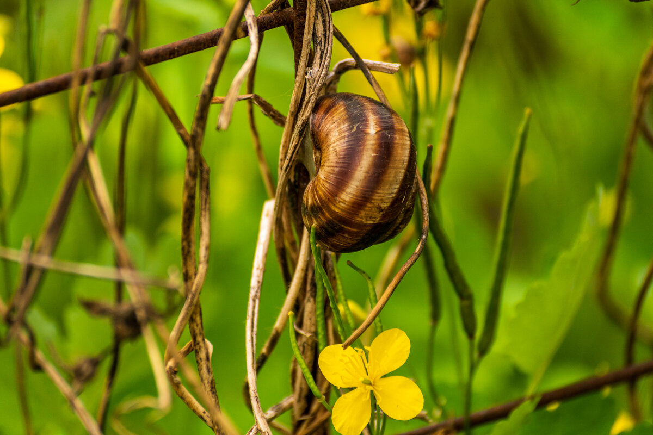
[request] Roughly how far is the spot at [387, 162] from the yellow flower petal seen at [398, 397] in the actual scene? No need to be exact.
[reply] 5 centimeters
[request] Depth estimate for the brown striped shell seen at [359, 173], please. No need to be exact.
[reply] 14 centimeters
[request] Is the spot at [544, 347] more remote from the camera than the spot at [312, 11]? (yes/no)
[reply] yes
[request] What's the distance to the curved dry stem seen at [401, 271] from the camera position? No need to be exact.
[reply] 15 centimeters
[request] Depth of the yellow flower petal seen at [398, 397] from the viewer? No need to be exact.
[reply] 16 centimeters
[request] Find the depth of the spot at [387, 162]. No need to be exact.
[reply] 14 centimeters
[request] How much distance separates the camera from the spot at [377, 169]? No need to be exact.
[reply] 14 centimeters
